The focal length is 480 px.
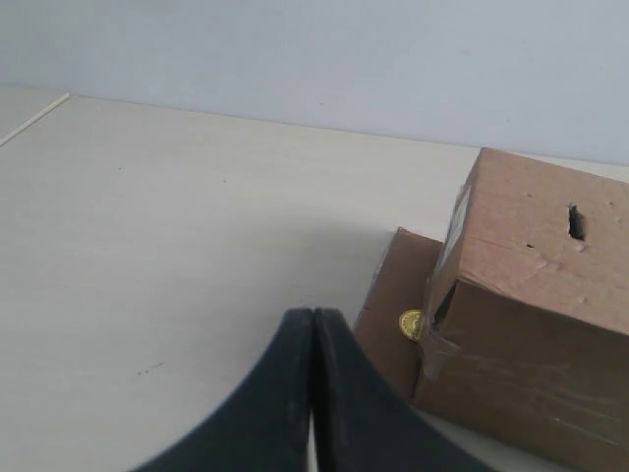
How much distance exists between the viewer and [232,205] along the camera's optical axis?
0.50 m

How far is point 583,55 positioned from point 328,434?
0.67 m

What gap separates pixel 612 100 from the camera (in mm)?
635

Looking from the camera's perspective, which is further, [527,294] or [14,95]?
[14,95]

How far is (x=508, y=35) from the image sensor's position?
59.8 centimetres

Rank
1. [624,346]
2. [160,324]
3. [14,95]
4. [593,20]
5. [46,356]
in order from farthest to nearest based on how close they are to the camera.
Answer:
[14,95] → [593,20] → [160,324] → [46,356] → [624,346]

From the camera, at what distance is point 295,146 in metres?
0.63

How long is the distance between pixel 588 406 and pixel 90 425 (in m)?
0.29

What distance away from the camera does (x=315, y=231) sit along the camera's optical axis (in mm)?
477

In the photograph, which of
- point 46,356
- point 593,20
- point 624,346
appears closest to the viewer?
point 624,346

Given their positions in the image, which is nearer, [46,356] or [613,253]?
[613,253]

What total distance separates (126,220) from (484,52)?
0.47m

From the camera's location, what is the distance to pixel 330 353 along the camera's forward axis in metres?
0.09

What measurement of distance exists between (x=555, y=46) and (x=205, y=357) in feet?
1.80

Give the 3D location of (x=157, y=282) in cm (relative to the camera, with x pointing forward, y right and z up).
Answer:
(39.6, -12.6, -5.6)

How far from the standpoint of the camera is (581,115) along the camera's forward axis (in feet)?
2.14

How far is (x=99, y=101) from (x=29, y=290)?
383 mm

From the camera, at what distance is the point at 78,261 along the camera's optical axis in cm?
40.9

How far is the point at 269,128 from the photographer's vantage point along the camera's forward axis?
66.8 cm

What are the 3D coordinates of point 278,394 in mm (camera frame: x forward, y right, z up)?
(78, -5, -29)

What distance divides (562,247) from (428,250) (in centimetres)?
16.5

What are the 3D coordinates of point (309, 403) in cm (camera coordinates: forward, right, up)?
(9.6, -0.1, -3.7)

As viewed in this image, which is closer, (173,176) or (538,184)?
(538,184)
